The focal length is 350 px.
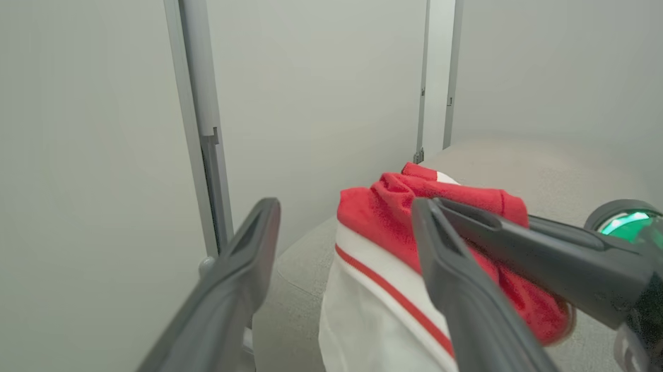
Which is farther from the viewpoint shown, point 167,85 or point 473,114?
point 473,114

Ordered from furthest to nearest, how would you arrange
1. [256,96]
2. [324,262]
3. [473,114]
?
1. [473,114]
2. [256,96]
3. [324,262]

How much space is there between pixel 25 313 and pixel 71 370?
13.2 cm

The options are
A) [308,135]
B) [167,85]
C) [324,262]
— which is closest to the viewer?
[324,262]

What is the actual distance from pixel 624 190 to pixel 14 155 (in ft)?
3.462

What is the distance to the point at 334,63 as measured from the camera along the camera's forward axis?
3.082ft

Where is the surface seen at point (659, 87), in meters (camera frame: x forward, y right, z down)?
(0.933, 0.977, -0.297)

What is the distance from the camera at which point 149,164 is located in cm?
60.2

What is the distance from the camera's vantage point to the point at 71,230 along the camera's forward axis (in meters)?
0.523

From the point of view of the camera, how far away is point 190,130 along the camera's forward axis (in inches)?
25.81

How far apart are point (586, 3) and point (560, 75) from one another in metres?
0.218

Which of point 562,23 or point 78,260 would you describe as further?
point 562,23

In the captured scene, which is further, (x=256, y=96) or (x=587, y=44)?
(x=587, y=44)

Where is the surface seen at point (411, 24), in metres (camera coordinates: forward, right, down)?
(1.228, 0.289, -0.586)

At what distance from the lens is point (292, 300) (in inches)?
19.03

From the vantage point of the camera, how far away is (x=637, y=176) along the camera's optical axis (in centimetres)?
78.4

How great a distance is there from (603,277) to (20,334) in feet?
2.210

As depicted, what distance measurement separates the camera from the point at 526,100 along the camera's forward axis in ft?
3.765

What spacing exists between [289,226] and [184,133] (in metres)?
0.388

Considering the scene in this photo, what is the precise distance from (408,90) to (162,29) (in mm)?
967

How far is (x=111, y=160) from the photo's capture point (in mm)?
552

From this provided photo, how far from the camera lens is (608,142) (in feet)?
3.453

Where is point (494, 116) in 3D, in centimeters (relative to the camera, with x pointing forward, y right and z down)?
(123.2, 60.2, -25.5)
